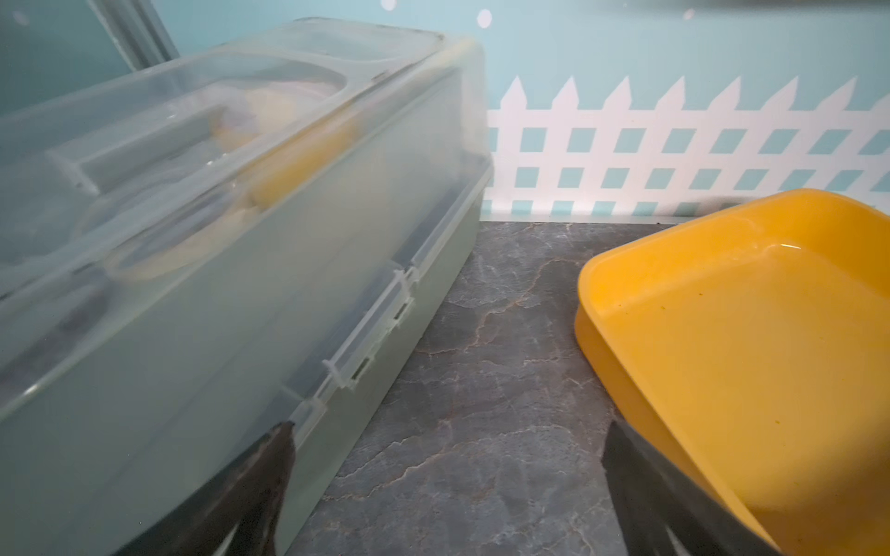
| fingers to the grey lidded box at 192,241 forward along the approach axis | 4 centimeters |
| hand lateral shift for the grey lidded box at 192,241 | 9 centimeters left |
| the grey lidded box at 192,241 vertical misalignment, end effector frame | 5 centimeters up |
